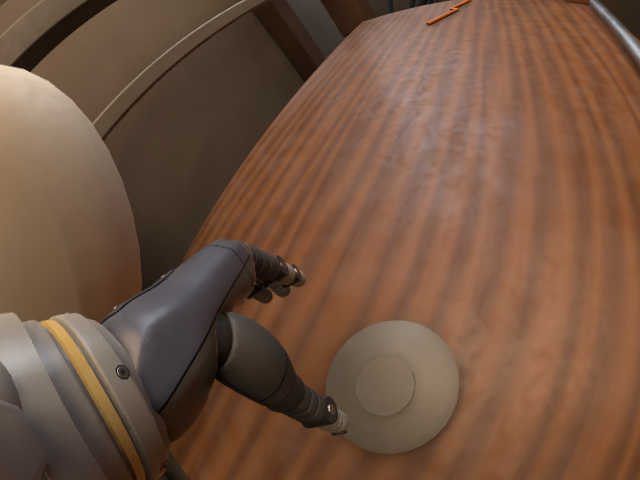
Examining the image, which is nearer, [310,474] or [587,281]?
[587,281]

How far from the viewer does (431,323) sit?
26.4cm

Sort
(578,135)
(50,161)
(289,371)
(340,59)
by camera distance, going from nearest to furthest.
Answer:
(289,371) < (50,161) < (578,135) < (340,59)

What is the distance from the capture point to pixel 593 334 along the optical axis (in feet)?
0.509

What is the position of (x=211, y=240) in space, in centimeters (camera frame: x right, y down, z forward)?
(-25.2, 0.1, 59.2)

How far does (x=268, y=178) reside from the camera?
60.1 centimetres

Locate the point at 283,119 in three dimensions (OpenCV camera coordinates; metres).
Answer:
(-0.111, -0.367, 0.759)

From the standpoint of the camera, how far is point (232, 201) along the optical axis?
2.086ft

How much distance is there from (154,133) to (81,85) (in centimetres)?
41.6

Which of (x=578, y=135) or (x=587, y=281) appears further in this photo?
(x=578, y=135)

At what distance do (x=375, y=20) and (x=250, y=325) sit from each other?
58.55 inches

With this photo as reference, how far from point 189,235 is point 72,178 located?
3.454 ft

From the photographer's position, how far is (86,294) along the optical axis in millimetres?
185

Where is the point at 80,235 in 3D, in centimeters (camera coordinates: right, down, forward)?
(-22.6, -0.4, 18.3)

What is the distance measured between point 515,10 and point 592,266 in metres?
0.977

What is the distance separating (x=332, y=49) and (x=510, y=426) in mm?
2314

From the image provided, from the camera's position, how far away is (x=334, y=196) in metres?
0.450

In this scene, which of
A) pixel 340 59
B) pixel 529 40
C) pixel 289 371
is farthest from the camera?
pixel 340 59

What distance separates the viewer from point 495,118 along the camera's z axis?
0.354 metres

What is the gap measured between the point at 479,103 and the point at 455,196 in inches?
9.01

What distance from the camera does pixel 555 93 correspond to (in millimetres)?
304

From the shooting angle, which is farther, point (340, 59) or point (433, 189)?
point (340, 59)

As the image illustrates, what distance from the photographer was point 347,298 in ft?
1.102
